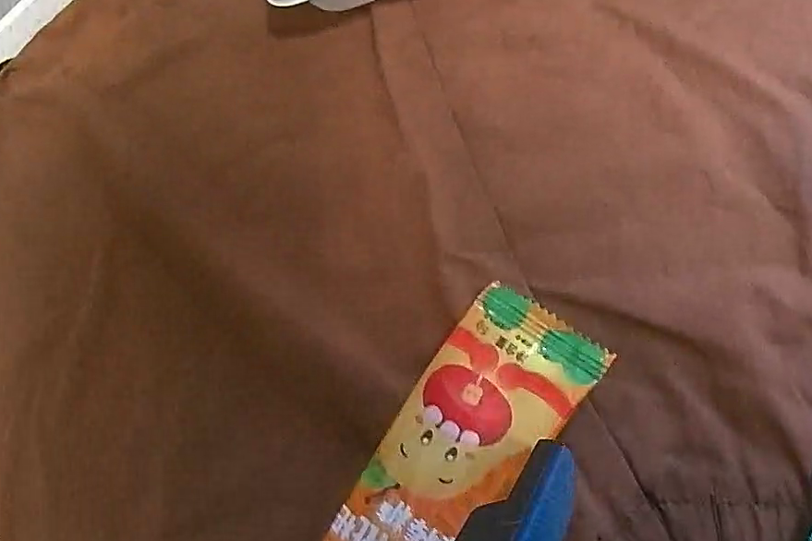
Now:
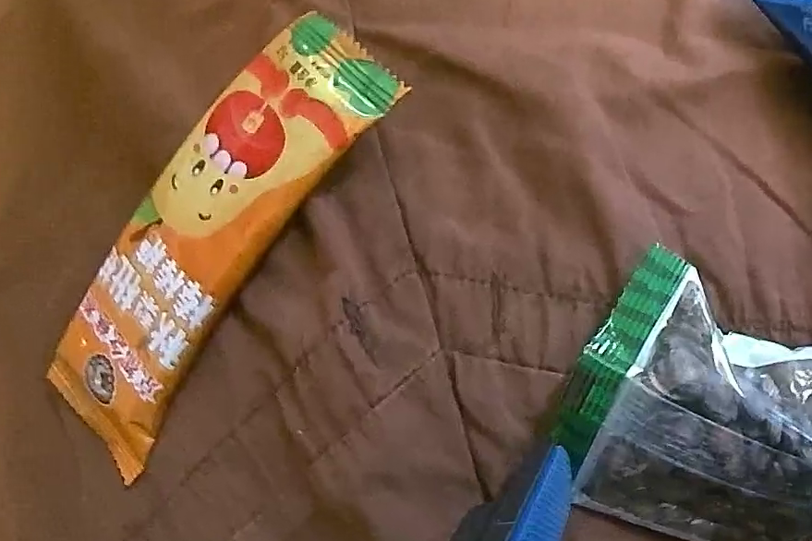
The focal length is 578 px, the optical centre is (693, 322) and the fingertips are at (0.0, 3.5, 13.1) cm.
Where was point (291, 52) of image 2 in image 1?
[491, 326]
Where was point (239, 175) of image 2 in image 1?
[472, 443]
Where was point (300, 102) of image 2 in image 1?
[517, 375]
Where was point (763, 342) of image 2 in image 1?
out of view
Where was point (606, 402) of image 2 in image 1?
out of view
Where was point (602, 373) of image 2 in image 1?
out of view
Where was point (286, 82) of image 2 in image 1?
[496, 356]
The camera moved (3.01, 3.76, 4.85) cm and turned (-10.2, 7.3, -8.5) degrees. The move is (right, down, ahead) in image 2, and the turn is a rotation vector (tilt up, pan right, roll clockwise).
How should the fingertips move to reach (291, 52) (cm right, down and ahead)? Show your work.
Match in image 1: (491, 326)
Lens distortion: too large to triangulate
Depth by eye ~ 12.3 cm
Right of the camera ~ -11.6 cm
Down from the camera ~ -7.8 cm
From the fingertips = (right, down, depth) - fingertips = (-11.6, -7.8, 12.3) - (0.0, 3.5, 13.1) = (-11.6, -11.3, -0.8) cm
If I closed now, would that point be between the fingertips? no
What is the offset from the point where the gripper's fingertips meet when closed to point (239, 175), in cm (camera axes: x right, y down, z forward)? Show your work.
Match in image 1: (472, 443)
Lens distortion: too large to triangulate
Depth by eye ~ 11.7 cm
Right of the camera ~ -12.3 cm
Down from the camera ~ -4.0 cm
From the fingertips = (right, down, depth) - fingertips = (-12.3, -4.0, 11.7) - (0.0, 3.5, 13.1) = (-12.3, -7.5, -1.4) cm
If I closed now, would that point be between the fingertips? no
